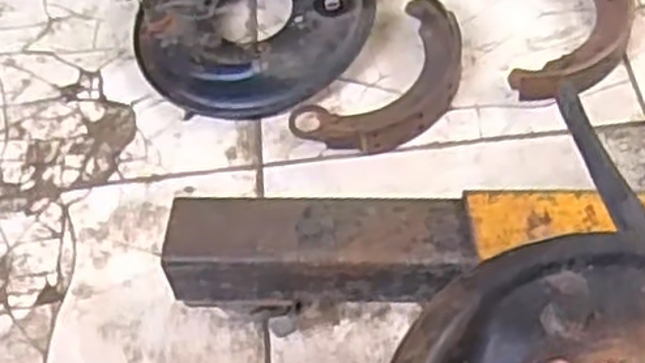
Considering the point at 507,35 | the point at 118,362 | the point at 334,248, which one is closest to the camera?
the point at 334,248

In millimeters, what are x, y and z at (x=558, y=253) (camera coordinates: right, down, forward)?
(126, 39, 473)

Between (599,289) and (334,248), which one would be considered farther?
(334,248)

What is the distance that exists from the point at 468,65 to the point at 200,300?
420 millimetres

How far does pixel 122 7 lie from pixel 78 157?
8.25 inches

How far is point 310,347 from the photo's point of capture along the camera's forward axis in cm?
78.6

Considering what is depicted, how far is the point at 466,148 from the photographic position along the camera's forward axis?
35.17 inches

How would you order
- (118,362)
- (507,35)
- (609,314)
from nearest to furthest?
(609,314) < (118,362) < (507,35)

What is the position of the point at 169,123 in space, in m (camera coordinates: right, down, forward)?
(-0.162, -0.062, 0.947)

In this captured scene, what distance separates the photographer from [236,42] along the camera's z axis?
99.3 cm

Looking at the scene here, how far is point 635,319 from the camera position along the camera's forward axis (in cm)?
45.8

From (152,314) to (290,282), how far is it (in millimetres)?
194

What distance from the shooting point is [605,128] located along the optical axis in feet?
2.917

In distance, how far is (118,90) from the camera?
0.979 m

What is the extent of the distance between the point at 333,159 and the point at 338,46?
125mm

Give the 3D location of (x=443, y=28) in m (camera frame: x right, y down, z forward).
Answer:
(0.131, -0.167, 0.959)

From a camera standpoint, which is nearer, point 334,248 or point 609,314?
point 609,314

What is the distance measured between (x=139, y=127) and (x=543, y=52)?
0.440 meters

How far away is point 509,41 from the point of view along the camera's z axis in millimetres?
971

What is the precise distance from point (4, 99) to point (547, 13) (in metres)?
0.607

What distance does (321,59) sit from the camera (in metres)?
0.930

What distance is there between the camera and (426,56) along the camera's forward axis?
950mm

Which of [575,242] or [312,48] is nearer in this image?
[575,242]
